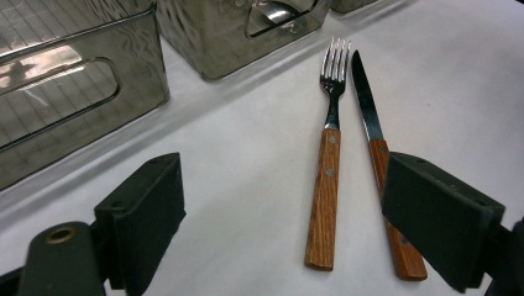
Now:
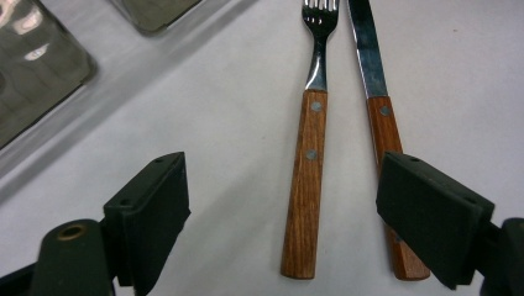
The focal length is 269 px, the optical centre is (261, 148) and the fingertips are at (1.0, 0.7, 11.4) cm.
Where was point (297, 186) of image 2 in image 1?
[319, 194]
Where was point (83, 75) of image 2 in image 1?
[160, 100]
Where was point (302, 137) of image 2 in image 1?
[322, 160]
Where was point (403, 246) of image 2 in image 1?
[407, 248]
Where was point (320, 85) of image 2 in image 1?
[335, 127]
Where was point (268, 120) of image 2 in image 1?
[295, 148]
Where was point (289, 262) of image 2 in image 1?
[313, 252]
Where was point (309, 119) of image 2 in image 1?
[327, 147]
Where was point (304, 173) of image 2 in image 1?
[325, 185]
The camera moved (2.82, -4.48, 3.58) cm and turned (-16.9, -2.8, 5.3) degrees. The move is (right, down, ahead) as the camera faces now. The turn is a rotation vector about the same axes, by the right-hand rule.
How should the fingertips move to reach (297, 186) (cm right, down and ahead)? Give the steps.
Match in image 1: (319, 194)
Lens distortion: small
Corrected for the turn = (319, 194) rotated by (16.9, 2.8, -5.3) degrees = (333, 108)
Parallax in y = 108 − 186 = -78 px
Pixels from centre = 108 − 148 = -40 px
Depth = (focal length × move down − pixels from centre × move ahead) / parallax = (269 × (-4.48) − (-40) × 3.58) / (-78) = (-1205.12 − (-143.2)) / (-78) = -1061.92 / (-78) = 13.6 cm
Right of the camera = (x − centre x) × depth / focal length = (297 − 261) × 13.6 / 269 = 1.8 cm
Down from the camera = (y − centre y) × depth / focal length = (186 − 148) × 13.6 / 269 = 1.9 cm
Offset = (right, down, depth) − fingertips = (1.8, 1.9, 13.6) − (1.0, 0.7, 11.4) = (0.8, 1.2, 2.2) cm
Between the fingers? no
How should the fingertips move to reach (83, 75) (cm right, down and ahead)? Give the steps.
Match in image 1: (160, 100)
Lens distortion: small
Corrected for the turn = (160, 100) rotated by (16.9, 2.8, -5.3) degrees = (158, 23)
Parallax in x = 158 − 83 = 75 px
Pixels from centre = 158 − 261 = -103 px
Depth = (focal length × move right − pixels from centre × move ahead) / parallax = (269 × 2.82 − (-103) × 3.58) / 75 = (758.58 − (-368.74)) / 75 = 1127.32 / 75 = 15.0 cm
Right of the camera = (x − centre x) × depth / focal length = (83 − 261) × 15.0 / 269 = -9.9 cm
Down from the camera = (y − centre y) × depth / focal length = (75 − 148) × 15.0 / 269 = -4.1 cm
Offset = (right, down, depth) − fingertips = (-9.9, -4.1, 15.0) − (1.0, 0.7, 11.4) = (-10.9, -4.8, 3.6) cm
Between the fingers? no
